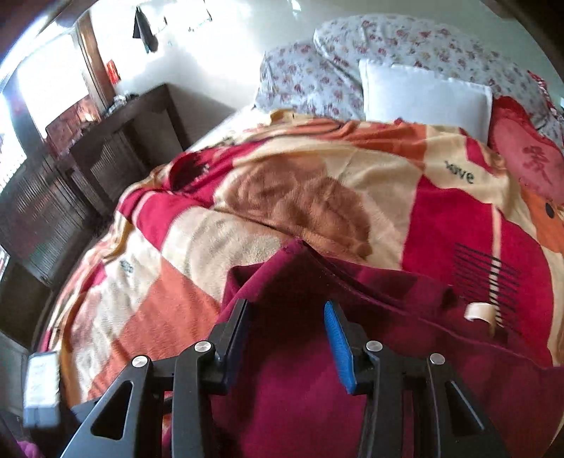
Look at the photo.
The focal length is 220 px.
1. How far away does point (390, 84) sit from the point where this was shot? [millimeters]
395 millimeters
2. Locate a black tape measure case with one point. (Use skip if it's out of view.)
skip
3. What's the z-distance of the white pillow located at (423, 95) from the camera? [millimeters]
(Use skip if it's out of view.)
355 millimeters
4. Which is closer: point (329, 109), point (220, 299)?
Point (220, 299)
